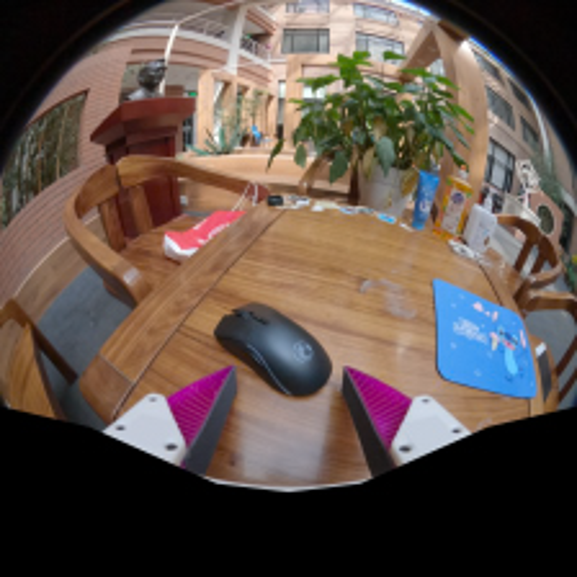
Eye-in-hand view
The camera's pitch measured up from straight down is 50°.
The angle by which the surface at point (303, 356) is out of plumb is 64°.
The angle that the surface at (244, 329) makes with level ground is 23°.
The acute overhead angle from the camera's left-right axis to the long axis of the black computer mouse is 36°.
